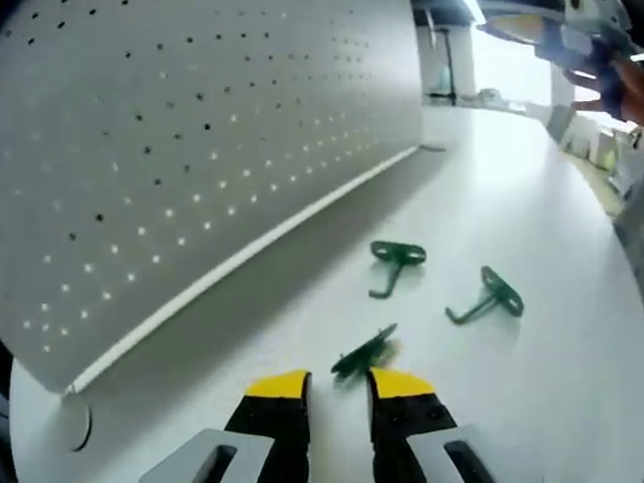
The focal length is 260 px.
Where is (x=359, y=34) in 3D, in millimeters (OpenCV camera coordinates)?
(48, -288, 266)

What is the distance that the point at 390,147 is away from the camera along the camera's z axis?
40.2cm

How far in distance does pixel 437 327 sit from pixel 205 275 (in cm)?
18.6

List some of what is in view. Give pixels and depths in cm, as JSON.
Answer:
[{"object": "pegboard", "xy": [186, 149], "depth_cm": 16.5}, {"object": "white table", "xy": [524, 414], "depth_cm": 7.6}]

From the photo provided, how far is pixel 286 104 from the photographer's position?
223 mm

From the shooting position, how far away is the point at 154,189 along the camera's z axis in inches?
6.08

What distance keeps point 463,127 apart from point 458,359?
0.874 m

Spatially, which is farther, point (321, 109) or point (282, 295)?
point (321, 109)

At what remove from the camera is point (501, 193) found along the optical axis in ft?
0.905

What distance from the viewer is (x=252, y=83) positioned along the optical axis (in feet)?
0.619

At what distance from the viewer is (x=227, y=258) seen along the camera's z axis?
22.1 cm

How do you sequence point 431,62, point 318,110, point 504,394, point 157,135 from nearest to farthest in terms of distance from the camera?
point 504,394 → point 157,135 → point 318,110 → point 431,62

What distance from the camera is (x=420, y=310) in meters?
0.154

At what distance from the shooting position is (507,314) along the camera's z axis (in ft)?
0.434

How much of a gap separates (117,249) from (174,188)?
6.3 centimetres

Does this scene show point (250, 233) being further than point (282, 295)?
Yes

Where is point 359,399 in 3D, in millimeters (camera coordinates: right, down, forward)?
(19, 80, 112)

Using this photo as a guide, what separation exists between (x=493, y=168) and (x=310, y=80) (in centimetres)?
33.6
